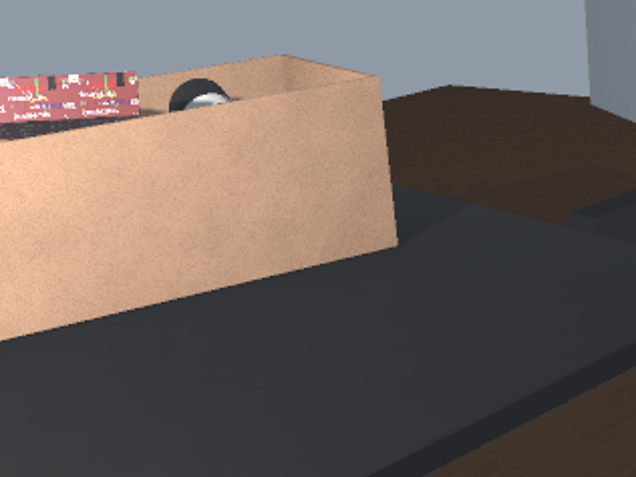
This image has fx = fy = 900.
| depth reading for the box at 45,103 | 1.010 m |
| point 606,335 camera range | 0.854 m |
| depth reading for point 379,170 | 1.121 m |
